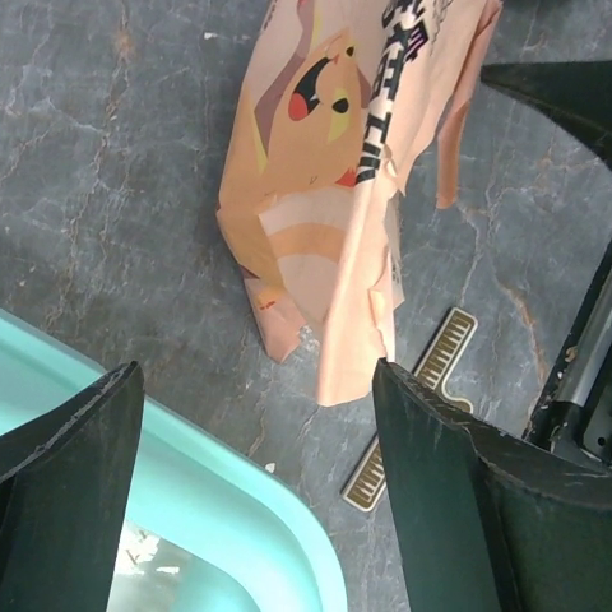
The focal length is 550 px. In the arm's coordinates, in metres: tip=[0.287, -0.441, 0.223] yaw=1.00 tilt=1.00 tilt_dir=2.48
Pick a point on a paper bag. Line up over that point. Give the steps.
Paper bag: at (362, 66)
Going straight down, the gripper lands at: (215, 373)
Error right in the picture ≈ 0.055 m
Error up in the picture ≈ 0.134 m
Picture right, in the arm's axes = (cos(yaw), sin(yaw)) = (cos(1.00), sin(1.00)) = (0.540, 0.841)
Picture up, in the arm's axes = (-sin(yaw), cos(yaw)) = (-0.841, 0.540)
Move = error right × picture right + error up × picture up = 0.055 × (0.540, 0.841) + 0.134 × (-0.841, 0.540) = (-0.083, 0.119) m
Goal = tip + move = (0.287, -0.441) + (-0.083, 0.119) = (0.204, -0.322) m
Distance to move = √((-0.083)² + 0.119²) = 0.145 m
Lined up already (within 0.02 m)? 0.145 ≥ 0.02, so no
